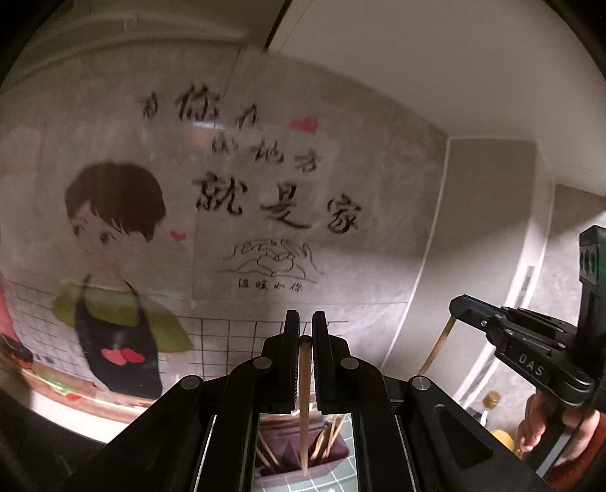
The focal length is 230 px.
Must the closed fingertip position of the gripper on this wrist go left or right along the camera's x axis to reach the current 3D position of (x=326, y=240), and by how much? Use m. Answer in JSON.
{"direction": "right", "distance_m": 0.033}

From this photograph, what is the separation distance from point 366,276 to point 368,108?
0.27m

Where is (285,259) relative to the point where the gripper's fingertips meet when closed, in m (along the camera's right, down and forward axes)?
(-0.025, -0.030, 0.189)

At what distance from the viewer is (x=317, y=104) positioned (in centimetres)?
26.4

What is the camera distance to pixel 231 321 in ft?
1.05

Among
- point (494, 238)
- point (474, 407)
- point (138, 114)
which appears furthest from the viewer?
point (474, 407)

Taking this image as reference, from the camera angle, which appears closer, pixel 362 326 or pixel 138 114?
pixel 138 114

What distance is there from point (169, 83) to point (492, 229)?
0.50m

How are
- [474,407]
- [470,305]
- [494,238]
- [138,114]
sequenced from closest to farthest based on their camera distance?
[470,305] → [138,114] → [494,238] → [474,407]

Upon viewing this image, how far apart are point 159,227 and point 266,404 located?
10.36 inches

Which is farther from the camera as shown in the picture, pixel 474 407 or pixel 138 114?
pixel 474 407

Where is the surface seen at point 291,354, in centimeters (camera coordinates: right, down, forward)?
(-0.5, 3.7, 8.2)

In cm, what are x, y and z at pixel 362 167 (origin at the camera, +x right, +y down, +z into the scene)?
(8.5, -12.9, 31.4)

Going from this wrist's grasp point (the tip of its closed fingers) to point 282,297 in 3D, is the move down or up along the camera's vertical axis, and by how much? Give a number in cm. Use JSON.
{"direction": "down", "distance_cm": 2.6}

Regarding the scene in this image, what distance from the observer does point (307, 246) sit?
32.4 cm

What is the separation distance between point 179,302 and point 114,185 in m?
0.18

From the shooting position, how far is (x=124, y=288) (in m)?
0.25

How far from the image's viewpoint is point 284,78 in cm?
23.8

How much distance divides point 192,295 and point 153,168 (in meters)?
0.17

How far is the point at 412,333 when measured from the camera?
422mm

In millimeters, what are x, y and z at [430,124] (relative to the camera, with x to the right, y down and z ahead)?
(230, -241, 330)

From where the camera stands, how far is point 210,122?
0.23 meters

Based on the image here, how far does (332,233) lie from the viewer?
1.085 ft

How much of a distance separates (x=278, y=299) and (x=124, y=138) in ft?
1.02

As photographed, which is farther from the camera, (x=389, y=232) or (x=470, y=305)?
(x=389, y=232)

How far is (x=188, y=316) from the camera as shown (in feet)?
0.97

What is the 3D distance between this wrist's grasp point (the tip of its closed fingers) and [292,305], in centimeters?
22.1
